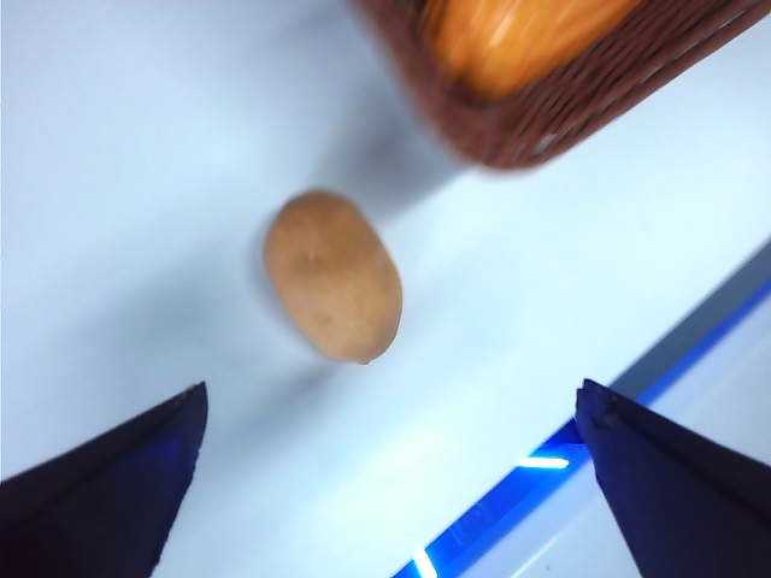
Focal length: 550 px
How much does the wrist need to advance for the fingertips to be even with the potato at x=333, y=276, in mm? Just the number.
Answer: 122
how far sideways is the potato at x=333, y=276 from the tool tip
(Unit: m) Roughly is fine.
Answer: left 0.03
